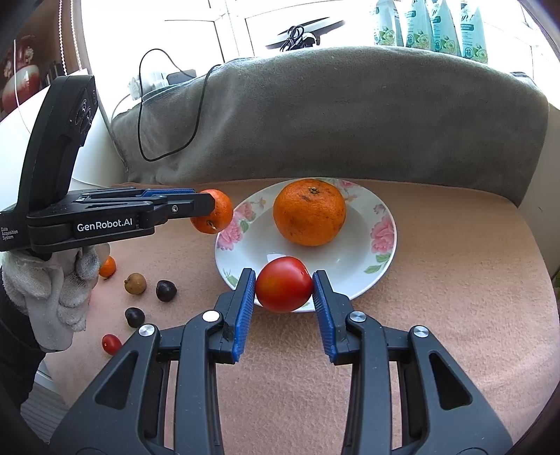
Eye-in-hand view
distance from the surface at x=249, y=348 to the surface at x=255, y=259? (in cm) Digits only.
9.1
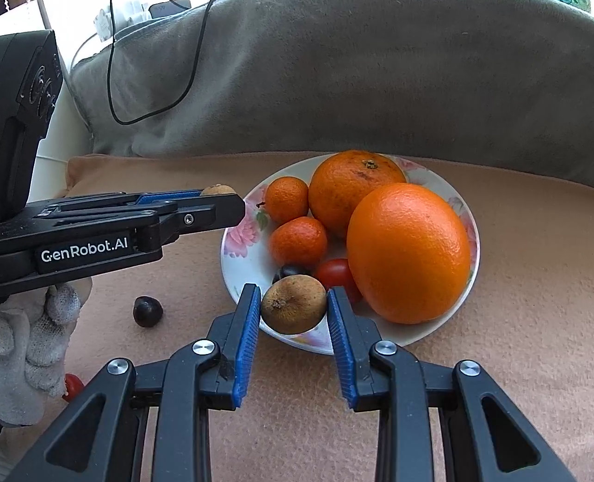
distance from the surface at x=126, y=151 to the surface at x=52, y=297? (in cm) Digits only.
38.2
